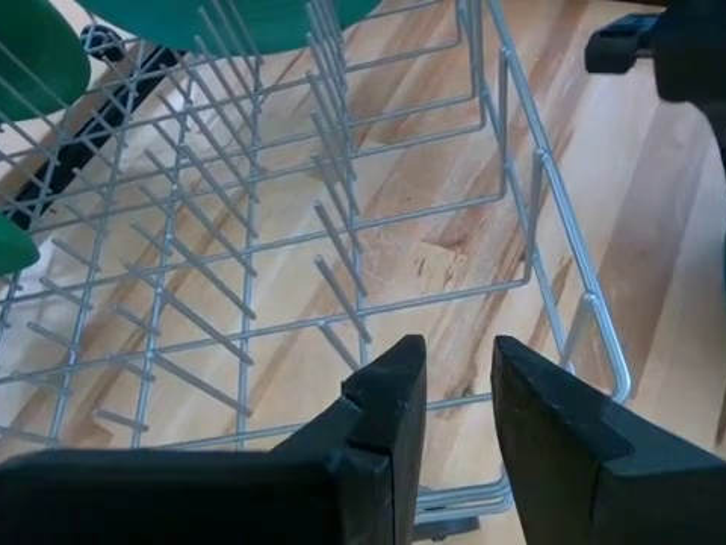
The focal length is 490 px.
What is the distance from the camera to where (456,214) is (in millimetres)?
374

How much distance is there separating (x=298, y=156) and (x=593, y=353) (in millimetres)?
295

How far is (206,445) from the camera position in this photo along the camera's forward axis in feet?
1.10

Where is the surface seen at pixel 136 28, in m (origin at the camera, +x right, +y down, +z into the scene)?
(-0.178, -0.193, 0.399)

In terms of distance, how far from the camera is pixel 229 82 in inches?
20.39

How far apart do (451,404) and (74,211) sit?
0.38 meters

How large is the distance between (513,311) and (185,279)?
261 millimetres

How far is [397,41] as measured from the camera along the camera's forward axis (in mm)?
491

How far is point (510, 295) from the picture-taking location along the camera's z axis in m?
0.33

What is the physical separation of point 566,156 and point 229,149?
0.997ft

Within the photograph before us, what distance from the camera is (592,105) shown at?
39.2 centimetres

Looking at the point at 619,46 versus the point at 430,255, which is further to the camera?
the point at 430,255

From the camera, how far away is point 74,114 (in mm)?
529

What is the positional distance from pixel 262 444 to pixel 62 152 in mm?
390

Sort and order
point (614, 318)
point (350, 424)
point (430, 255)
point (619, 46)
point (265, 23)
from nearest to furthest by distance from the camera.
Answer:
point (350, 424) → point (619, 46) → point (614, 318) → point (430, 255) → point (265, 23)

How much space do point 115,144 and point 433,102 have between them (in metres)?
0.32

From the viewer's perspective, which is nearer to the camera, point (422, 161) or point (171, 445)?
point (171, 445)

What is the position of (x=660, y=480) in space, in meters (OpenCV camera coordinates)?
(0.027, 0.019, 0.042)

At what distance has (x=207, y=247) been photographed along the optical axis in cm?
41.9

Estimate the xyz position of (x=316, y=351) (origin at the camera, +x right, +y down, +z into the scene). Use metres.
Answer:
(-0.032, 0.056, 0.348)

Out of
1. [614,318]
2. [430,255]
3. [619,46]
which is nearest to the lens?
[619,46]

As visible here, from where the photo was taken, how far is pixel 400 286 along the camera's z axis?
356 mm
